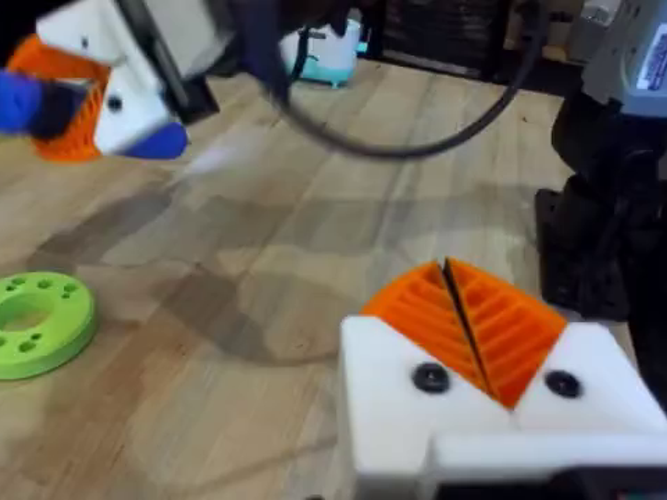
Give me the direct distance from the spot at pixel <50, 89> to the blue screwdriver at <13, 102>. I need it in cm.
2.9 cm
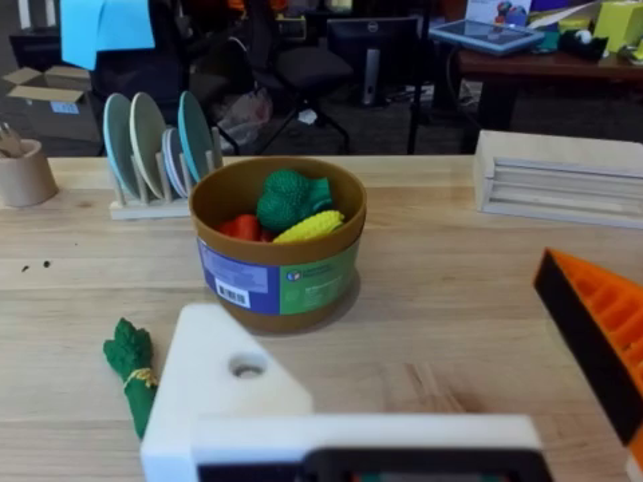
Give me the direct distance from the dark green vegetable at <131, 368> to the bucket at <279, 273>. I need it in cm.
12.3 cm
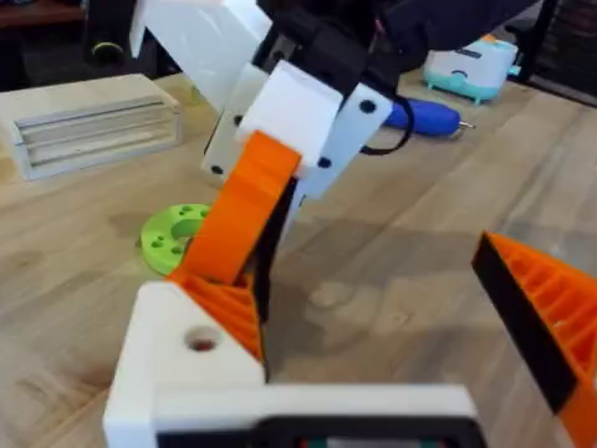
Give me the direct distance from the wooden block at <88, 118> to the spot at pixel <352, 147>. I need it in cm.
38.3 cm
